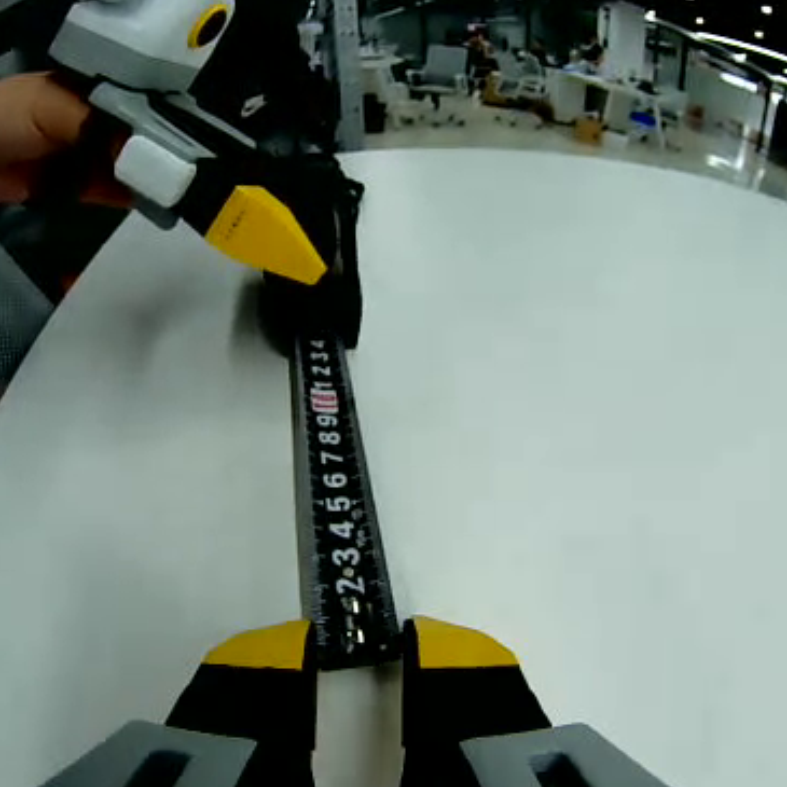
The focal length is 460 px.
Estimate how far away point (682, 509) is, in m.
0.151
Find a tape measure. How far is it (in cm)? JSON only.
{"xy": [348, 598], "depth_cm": 11.5}
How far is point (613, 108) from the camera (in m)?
3.260
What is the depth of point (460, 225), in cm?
35.1
